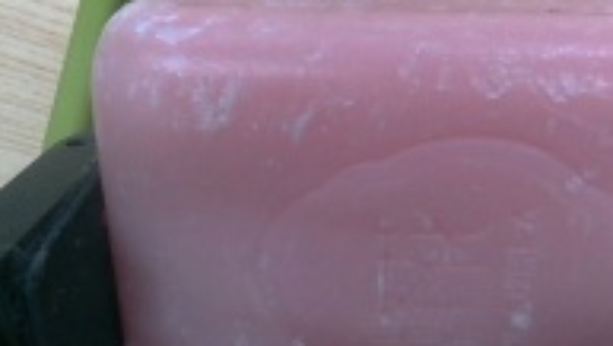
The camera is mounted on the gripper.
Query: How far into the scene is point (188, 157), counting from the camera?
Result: 7.0 cm
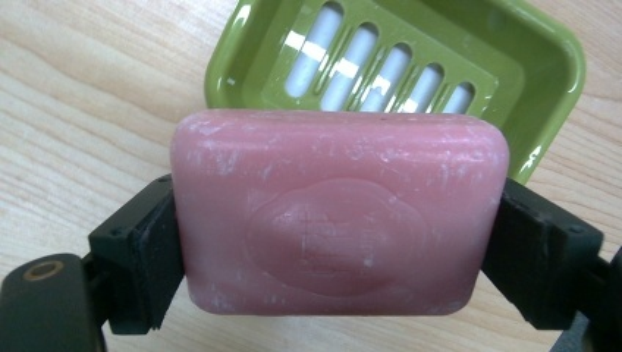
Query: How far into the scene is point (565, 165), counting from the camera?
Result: 16.5 cm
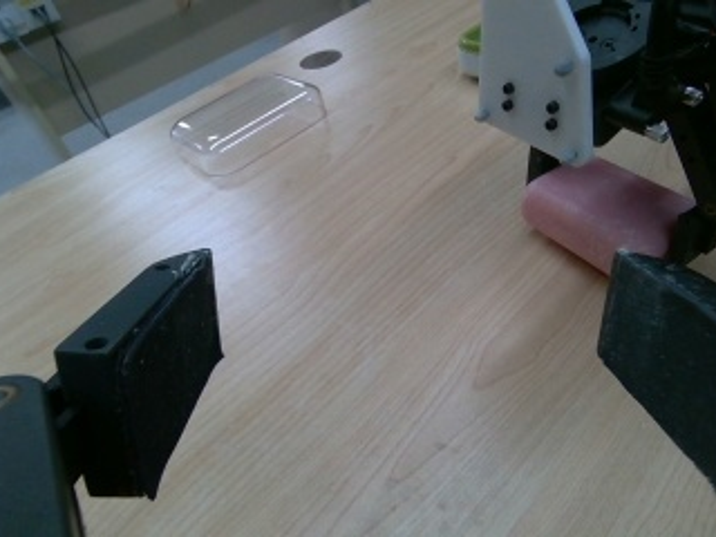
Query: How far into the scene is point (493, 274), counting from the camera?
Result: 28.0 cm
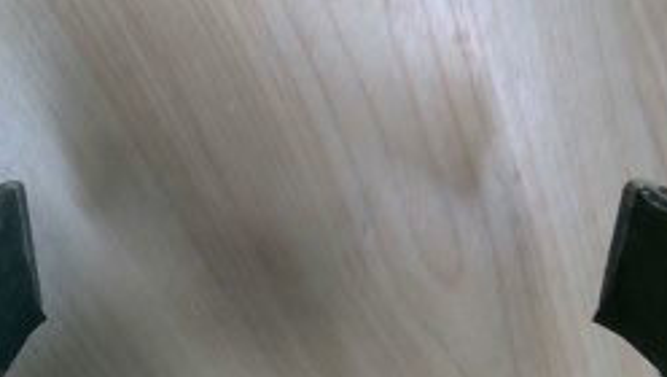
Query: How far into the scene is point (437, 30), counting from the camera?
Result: 10.3 cm
